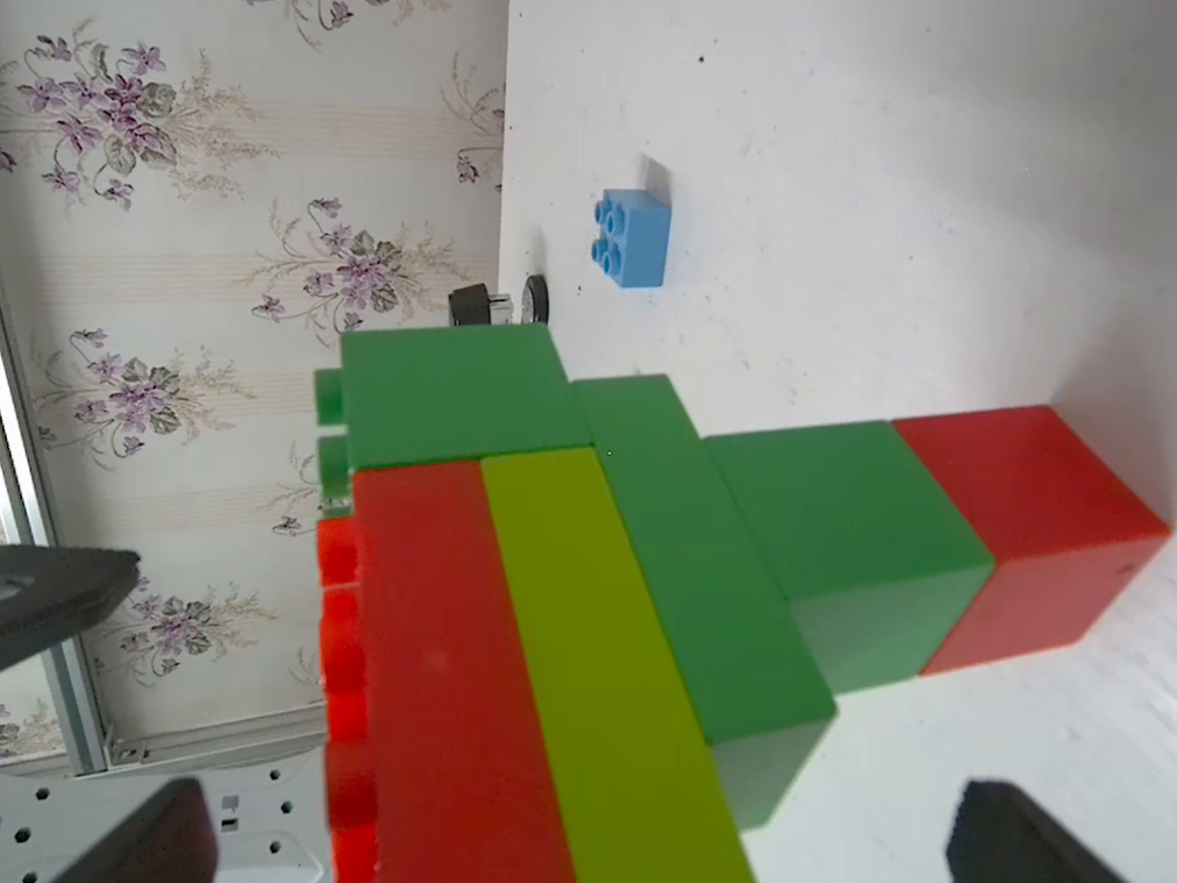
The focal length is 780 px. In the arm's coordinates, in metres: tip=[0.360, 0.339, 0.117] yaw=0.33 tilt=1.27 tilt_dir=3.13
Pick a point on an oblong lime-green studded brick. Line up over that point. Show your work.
Oblong lime-green studded brick: at (653, 839)
Going straight down, the gripper lands at: (765, 786)
Offset right in the image ~ 0.011 m (as if seen from straight overhead; perspective puts the point's pixel left of the landing spot)
Offset up in the image ~ 0.006 m (as if seen from straight overhead; perspective puts the point's pixel below the landing spot)
Image right, in the arm's axes = (cos(yaw), sin(yaw)) = (cos(0.33), sin(0.33)) = (0.946, 0.324)
Image up, in the arm's axes = (-sin(yaw), cos(yaw)) = (-0.324, 0.946)
Move = offset right * image right + offset up * image up = 0.011 * (0.946, 0.324) + 0.006 * (-0.324, 0.946) = (0.008, 0.009) m
Target = tip + move = (0.360, 0.339) + (0.008, 0.009) = (0.368, 0.348) m
Distance to move = sqrt(0.008**2 + 0.009**2) = 0.012 m
Already lined up (within 0.02 m)? 0.012 < 0.02, so yes
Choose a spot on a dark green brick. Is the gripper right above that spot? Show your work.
Dark green brick: at (878, 563)
Going straight down, the gripper lands at: (765, 786)
Offset right in the image ~ -0.012 m (as if seen from straight overhead; perspective puts the point's pixel right of the landing spot)
Offset up in the image ~ 0.021 m
Image right, in the arm's axes = (cos(yaw), sin(yaw)) = (cos(0.33), sin(0.33)) = (0.946, 0.324)
Image up, in the arm's axes = (-sin(yaw), cos(yaw)) = (-0.324, 0.946)
Move = offset right * image right + offset up * image up = -0.012 * (0.946, 0.324) + 0.021 * (-0.324, 0.946) = (-0.018, 0.016) m
Target = tip + move = (0.360, 0.339) + (-0.018, 0.016) = (0.342, 0.355) m
Distance to move = sqrt((-0.018)**2 + 0.016**2) = 0.024 m
Lined up (within 0.02 m)? 0.024 >= 0.02, so no
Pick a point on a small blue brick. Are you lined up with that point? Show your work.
Small blue brick: at (629, 214)
Going straight down, the gripper lands at: (765, 786)
Offset right in the image ~ -0.216 m
Offset up in the image ~ 0.081 m
Image right, in the arm's axes = (cos(yaw), sin(yaw)) = (cos(0.33), sin(0.33)) = (0.946, 0.324)
Image up, in the arm's axes = (-sin(yaw), cos(yaw)) = (-0.324, 0.946)
Move = offset right * image right + offset up * image up = -0.216 * (0.946, 0.324) + 0.081 * (-0.324, 0.946) = (-0.231, 0.007) m
Target = tip + move = (0.360, 0.339) + (-0.231, 0.007) = (0.129, 0.346) m
Distance to move = sqrt((-0.231)**2 + 0.007**2) = 0.231 m
Lined up (within 0.02 m)? 0.231 >= 0.02, so no
